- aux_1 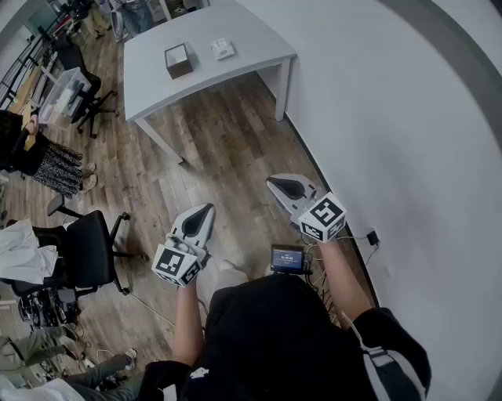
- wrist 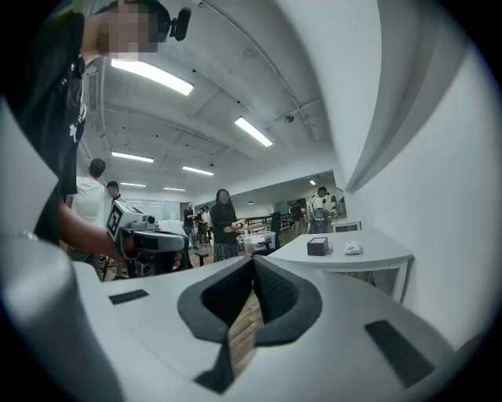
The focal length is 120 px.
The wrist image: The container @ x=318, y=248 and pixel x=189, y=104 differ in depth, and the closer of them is the container @ x=318, y=248.
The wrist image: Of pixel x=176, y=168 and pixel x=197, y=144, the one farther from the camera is pixel x=176, y=168.
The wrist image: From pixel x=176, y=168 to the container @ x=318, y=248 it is 6.6 m.
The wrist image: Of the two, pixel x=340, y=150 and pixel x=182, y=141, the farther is pixel x=182, y=141.
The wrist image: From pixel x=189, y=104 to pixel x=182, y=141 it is 1.7 m.
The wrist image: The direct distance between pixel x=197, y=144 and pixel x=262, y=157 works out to 2.5 m.
